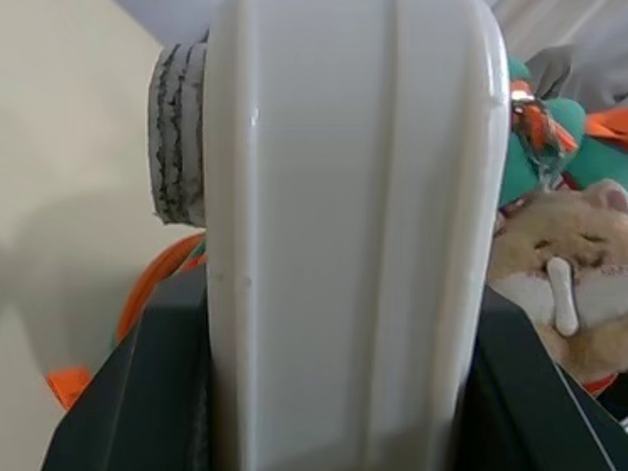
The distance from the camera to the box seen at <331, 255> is 6.5cm.
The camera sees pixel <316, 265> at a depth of 6.5cm.
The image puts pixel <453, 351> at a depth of 6.7cm.
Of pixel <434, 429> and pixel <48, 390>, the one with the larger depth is pixel <48, 390>.
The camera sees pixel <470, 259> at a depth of 6.6cm.
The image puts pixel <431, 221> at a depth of 6.5cm.
